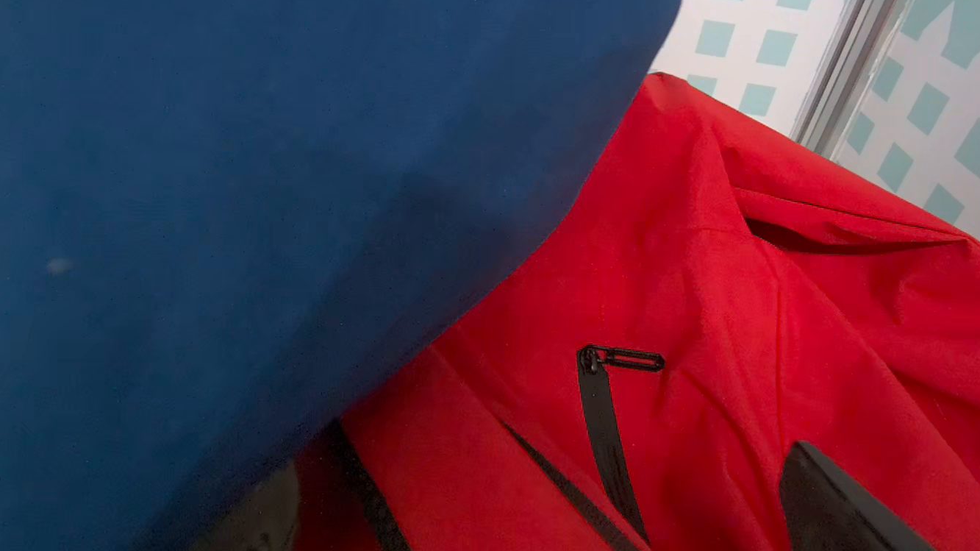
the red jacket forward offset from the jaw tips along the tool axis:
11.7 cm.
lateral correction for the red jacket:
Right.
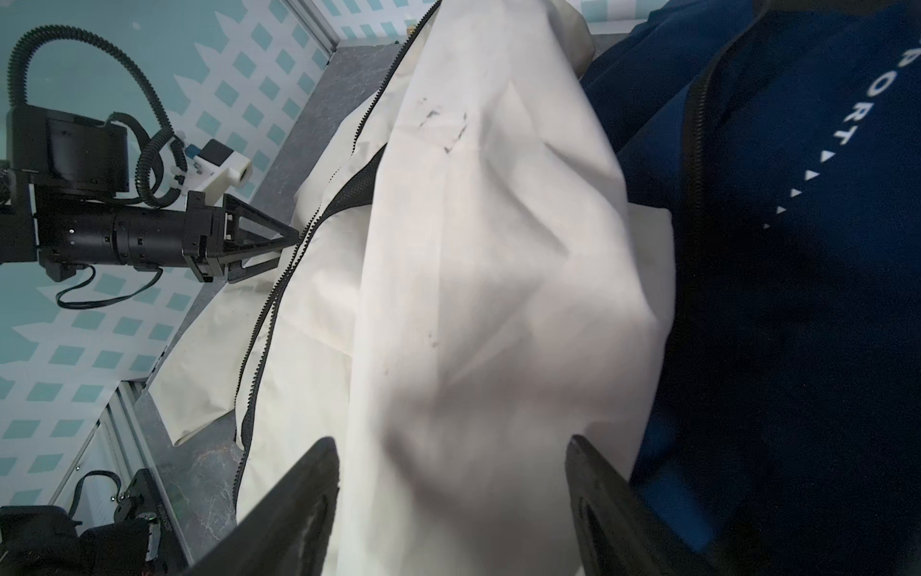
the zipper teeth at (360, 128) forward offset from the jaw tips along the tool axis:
36.2 cm.
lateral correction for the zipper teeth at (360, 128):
Left.
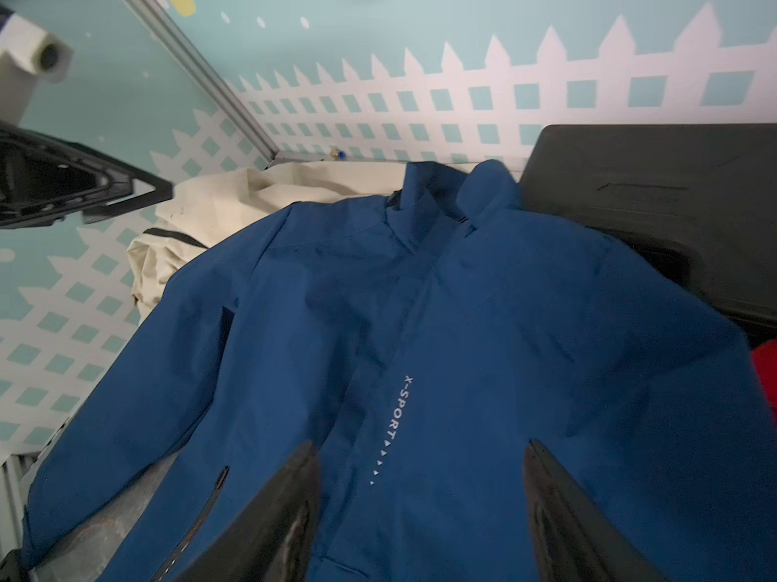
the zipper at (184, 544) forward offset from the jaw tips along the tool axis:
13.0 cm.
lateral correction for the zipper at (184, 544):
Left.
